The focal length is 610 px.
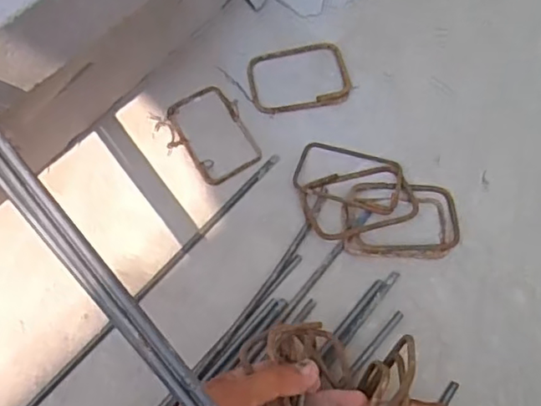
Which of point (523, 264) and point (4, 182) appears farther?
point (523, 264)

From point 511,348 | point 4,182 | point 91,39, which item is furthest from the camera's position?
point 511,348

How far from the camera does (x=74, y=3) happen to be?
1.398 ft

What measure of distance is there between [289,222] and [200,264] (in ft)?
0.31

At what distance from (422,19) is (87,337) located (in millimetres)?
475

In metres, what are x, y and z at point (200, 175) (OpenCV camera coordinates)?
(-0.069, -0.028, 0.599)

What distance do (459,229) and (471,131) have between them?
10.9 centimetres

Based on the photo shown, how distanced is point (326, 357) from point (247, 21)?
358 millimetres

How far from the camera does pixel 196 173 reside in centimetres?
60.0

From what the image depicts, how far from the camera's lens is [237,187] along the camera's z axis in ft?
1.95

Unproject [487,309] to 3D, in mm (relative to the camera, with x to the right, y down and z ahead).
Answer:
(200, 99, 557)

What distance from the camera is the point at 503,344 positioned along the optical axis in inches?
21.54

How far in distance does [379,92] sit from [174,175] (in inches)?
8.93

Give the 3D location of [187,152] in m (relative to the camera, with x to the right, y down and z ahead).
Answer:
(-0.083, -0.050, 0.607)

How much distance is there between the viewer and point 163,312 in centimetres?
55.0

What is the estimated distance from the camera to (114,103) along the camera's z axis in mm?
623

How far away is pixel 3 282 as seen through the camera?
0.57m

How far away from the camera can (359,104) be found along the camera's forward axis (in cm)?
62.1

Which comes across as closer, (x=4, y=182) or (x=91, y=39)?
(x=4, y=182)

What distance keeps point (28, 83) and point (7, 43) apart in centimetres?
4.8

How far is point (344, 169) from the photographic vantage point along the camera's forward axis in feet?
1.95

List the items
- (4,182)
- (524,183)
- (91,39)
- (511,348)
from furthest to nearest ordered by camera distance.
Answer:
1. (524,183)
2. (511,348)
3. (91,39)
4. (4,182)

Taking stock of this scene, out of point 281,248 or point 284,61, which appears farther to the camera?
point 284,61
